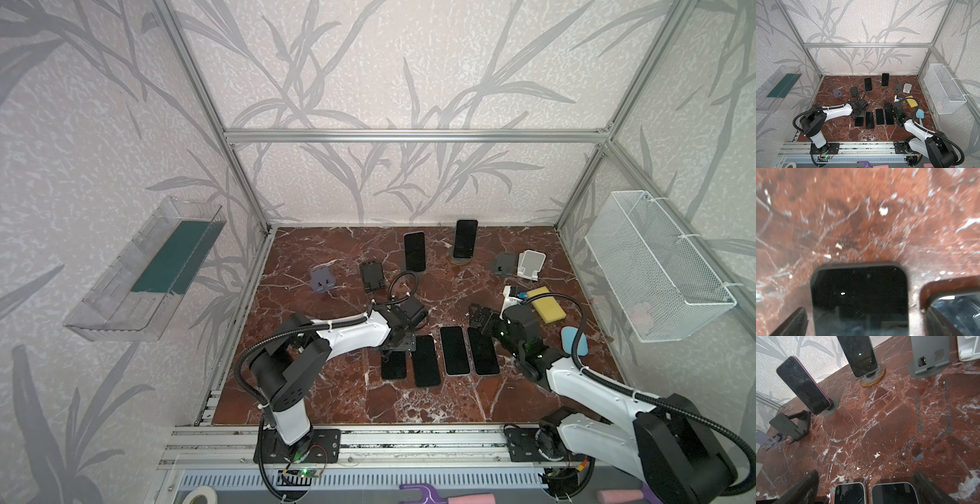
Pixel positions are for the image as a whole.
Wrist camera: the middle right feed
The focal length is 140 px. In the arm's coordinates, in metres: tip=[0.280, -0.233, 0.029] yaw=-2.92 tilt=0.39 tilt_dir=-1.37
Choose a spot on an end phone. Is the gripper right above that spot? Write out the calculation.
End phone: at (860, 306)
Going straight down, the gripper lands at: (865, 305)
Error right in the picture ≈ -0.004 m
Error up in the picture ≈ -0.001 m
Picture right, in the arm's axes = (cos(yaw), sin(yaw)) = (cos(-2.92), sin(-2.92)) = (-0.976, -0.220)
Picture up, in the arm's axes = (-sin(yaw), cos(yaw)) = (0.220, -0.976)
Move = error right × picture right + error up × picture up = -0.004 × (-0.976, -0.220) + (-0.001) × (0.220, -0.976) = (0.004, 0.002) m
Target = tip + move = (0.280, -0.233) + (0.004, 0.002) = (0.284, -0.231) m
Length of the move = √(0.004² + 0.002²) = 0.004 m
Lined up (within 0.02 m)? 0.004 < 0.02, so yes
